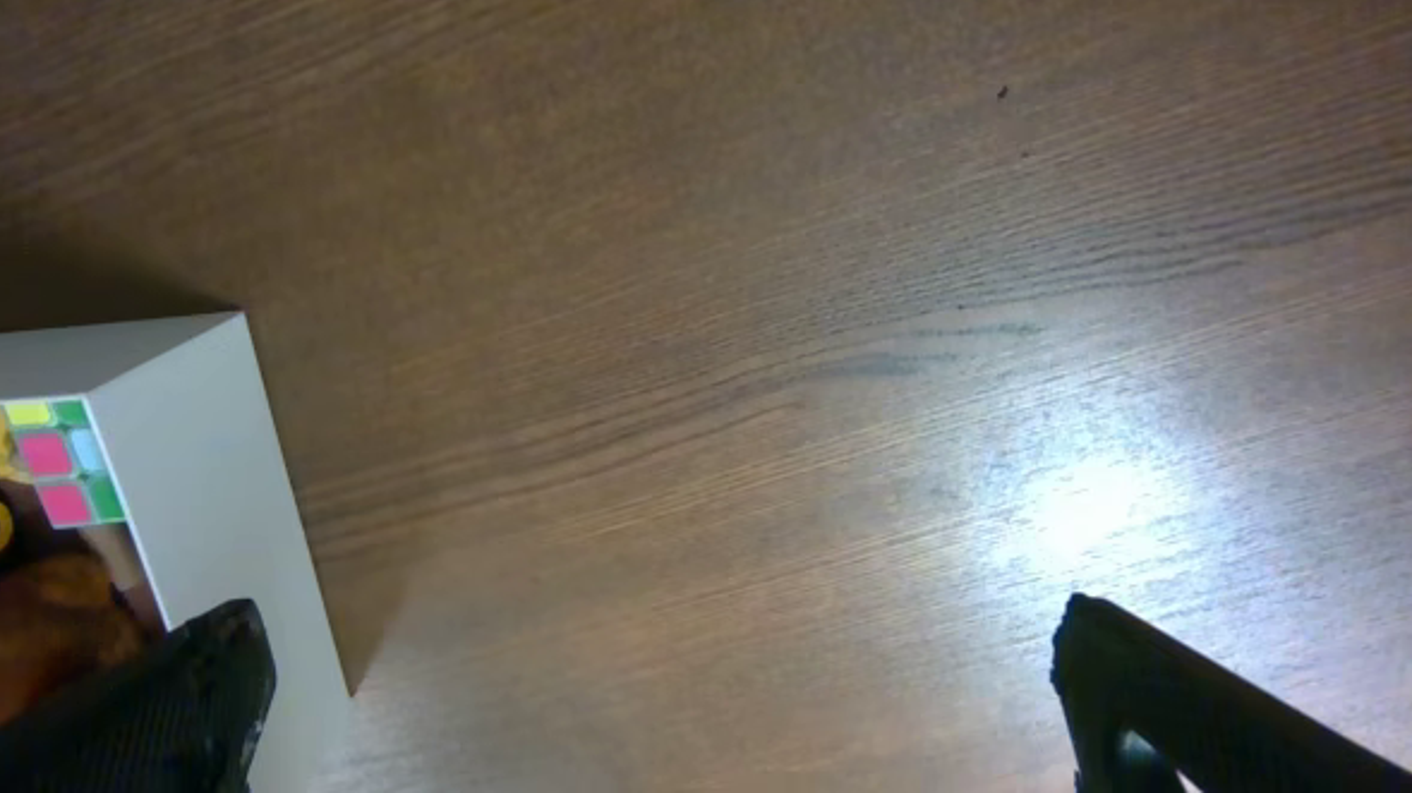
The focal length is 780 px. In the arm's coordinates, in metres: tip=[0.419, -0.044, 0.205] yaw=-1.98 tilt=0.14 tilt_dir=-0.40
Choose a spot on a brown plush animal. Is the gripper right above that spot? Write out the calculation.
Brown plush animal: at (41, 628)
Spot straight below the gripper: (649, 289)
Error right in the picture ≈ -0.233 m
Error up in the picture ≈ -0.124 m
Picture right, in the arm's axes = (cos(yaw), sin(yaw)) = (cos(-1.98), sin(-1.98)) = (-0.398, -0.917)
Picture up, in the arm's axes = (-sin(yaw), cos(yaw)) = (0.917, -0.398)
Move = error right · picture right + error up · picture up = -0.233 · (-0.398, -0.917) + (-0.124) · (0.917, -0.398) = (-0.021, 0.263) m
Goal = tip + move = (0.419, -0.044) + (-0.021, 0.263) = (0.398, 0.219) m
Distance to move = √((-0.021)² + 0.263²) = 0.264 m
Lined up (within 0.02 m)? 0.264 ≥ 0.02, so no
